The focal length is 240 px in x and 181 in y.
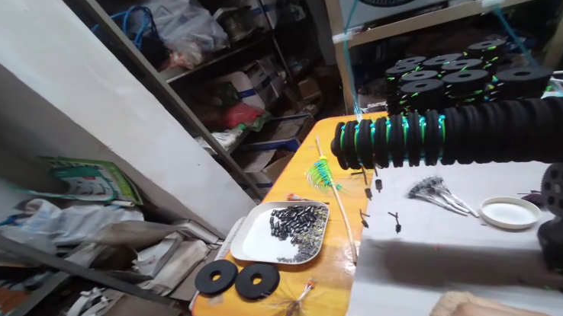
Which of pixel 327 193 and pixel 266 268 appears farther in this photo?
pixel 327 193

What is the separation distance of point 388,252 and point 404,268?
2.7 cm

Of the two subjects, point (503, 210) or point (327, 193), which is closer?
point (503, 210)

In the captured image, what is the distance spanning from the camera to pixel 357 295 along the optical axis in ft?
0.722

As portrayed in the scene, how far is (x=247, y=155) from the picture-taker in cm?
150.3

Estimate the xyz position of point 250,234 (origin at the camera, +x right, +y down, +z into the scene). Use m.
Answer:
(-0.048, 0.161, 0.370)

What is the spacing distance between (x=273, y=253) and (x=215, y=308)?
0.108 metres

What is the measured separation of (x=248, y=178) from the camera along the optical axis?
1134mm

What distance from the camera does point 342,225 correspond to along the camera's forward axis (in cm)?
33.1

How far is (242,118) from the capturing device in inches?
48.75

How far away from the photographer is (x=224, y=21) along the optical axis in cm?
126.4

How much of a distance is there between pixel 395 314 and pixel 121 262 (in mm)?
970

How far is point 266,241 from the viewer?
1.134 ft

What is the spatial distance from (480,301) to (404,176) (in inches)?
10.52

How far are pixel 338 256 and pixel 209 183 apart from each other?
28.84 inches

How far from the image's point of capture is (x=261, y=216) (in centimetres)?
39.9

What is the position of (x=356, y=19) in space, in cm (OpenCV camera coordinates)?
(16.6, -39.3, 57.8)

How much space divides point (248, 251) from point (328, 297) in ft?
0.478

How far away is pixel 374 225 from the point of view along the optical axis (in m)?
0.294

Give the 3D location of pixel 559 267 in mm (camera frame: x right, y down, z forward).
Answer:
(258, 133, 186)
